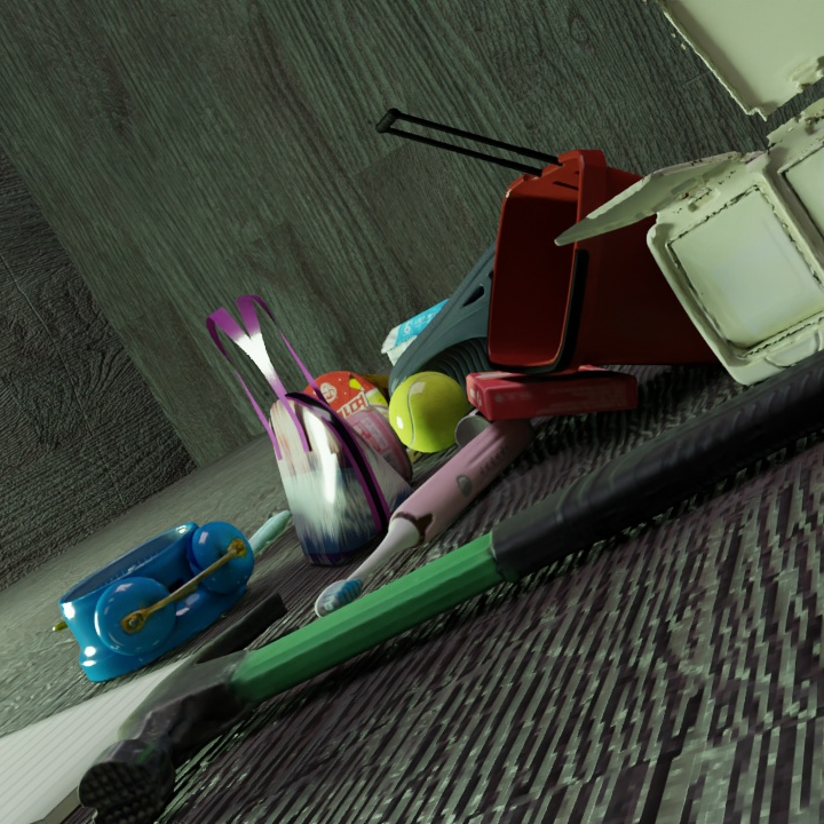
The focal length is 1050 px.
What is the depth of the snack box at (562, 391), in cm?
66.1
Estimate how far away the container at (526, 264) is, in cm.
58.7
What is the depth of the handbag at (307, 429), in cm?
65.8
